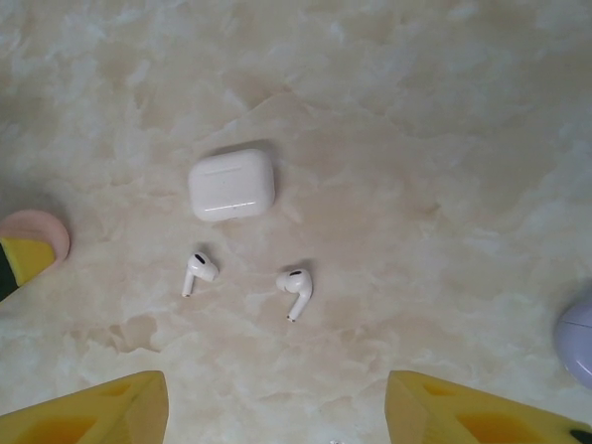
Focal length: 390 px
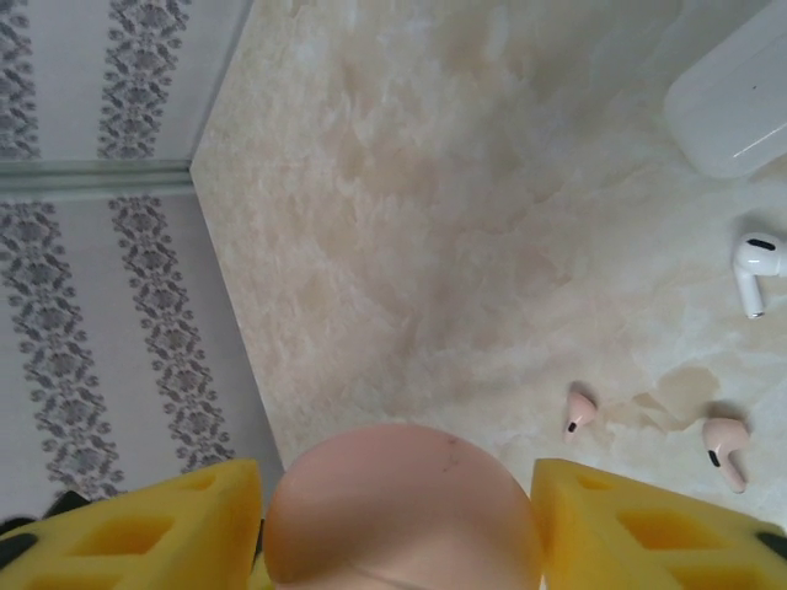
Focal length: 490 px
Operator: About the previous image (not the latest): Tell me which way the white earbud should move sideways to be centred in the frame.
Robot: Right
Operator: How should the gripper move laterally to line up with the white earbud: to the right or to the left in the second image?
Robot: Right
